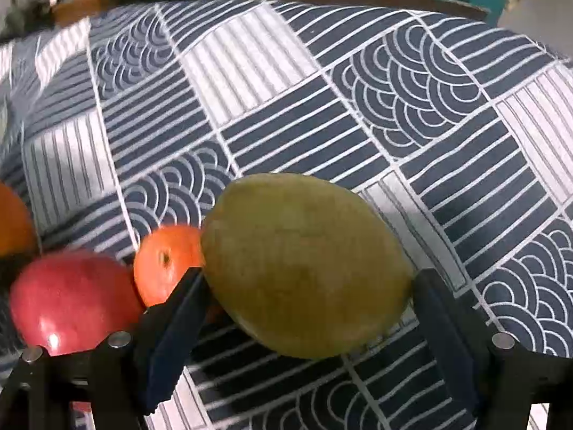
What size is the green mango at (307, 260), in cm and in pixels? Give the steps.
True size ≈ 6.1 cm
Edges: (251, 336), (357, 194)
Size in the image = √((357 − 251)² + (336 − 194)²) = 177 px
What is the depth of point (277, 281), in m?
0.097
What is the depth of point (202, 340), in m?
0.143
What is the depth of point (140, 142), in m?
0.193
